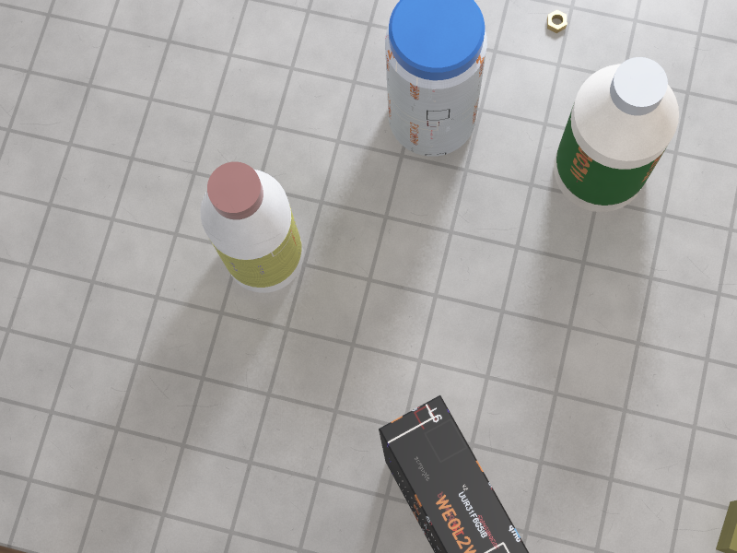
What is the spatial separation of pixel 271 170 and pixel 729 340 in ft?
1.067

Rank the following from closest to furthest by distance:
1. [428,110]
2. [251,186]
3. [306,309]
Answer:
[251,186]
[428,110]
[306,309]

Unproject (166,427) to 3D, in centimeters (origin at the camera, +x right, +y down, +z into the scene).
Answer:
(-13.2, 9.8, 75.4)

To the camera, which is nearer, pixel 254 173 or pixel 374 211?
pixel 254 173

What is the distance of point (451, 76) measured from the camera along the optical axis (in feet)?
2.194

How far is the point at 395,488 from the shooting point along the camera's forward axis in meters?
0.739

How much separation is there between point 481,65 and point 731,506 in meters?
0.314

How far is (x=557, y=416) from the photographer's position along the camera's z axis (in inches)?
29.40

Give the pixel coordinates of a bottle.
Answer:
[615, 135]

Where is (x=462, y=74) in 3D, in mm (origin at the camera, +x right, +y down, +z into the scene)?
(55, -118, 676)

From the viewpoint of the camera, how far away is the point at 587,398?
74.9 centimetres

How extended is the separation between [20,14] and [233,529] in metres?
0.397

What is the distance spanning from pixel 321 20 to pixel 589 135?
0.235 m

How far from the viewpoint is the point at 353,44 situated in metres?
0.816

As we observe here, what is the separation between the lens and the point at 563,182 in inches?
30.27

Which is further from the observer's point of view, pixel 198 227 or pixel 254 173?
pixel 198 227

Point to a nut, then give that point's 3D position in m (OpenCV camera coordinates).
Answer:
(556,16), at (0.132, -0.183, 0.812)

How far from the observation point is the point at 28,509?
74.3cm

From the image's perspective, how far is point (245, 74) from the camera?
2.668 feet
